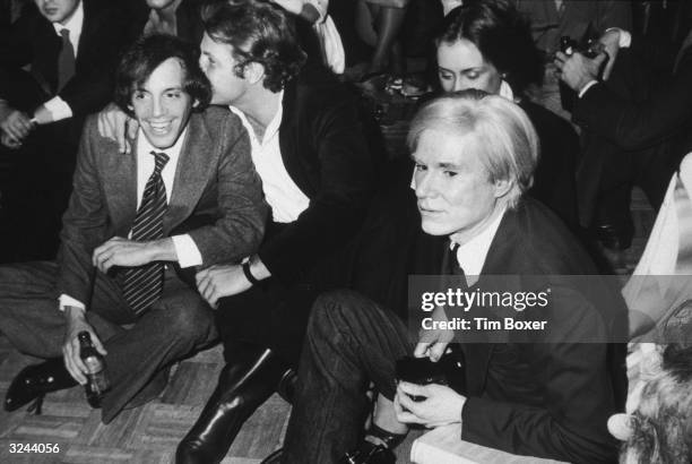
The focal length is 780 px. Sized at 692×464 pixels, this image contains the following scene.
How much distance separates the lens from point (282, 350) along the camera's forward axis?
240 cm

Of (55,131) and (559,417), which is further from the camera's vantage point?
(55,131)

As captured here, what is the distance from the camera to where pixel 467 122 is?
5.87ft

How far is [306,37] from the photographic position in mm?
3359

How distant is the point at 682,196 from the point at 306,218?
107 centimetres

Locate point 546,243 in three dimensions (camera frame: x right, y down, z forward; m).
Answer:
(0.43, 0.03, 1.68)

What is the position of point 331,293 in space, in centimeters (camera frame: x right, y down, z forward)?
(-4, 16, 202)

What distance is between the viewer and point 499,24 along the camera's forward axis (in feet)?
8.70

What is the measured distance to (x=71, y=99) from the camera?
3.40 m

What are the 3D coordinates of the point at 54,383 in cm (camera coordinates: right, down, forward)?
(-96, 50, 256)

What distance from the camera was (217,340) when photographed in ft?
9.42

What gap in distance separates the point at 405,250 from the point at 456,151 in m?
0.58

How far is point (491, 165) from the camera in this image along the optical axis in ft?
5.82

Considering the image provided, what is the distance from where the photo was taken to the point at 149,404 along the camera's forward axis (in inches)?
101

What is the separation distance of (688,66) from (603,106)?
0.97ft

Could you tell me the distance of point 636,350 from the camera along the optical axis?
75.5 inches

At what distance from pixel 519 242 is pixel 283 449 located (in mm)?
833

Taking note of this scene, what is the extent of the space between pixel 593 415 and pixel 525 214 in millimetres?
483

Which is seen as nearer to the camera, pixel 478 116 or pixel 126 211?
pixel 478 116

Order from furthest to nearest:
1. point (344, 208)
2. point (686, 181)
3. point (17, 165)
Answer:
point (17, 165)
point (344, 208)
point (686, 181)

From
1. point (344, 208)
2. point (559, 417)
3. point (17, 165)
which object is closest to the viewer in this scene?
point (559, 417)

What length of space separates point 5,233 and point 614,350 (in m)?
2.42
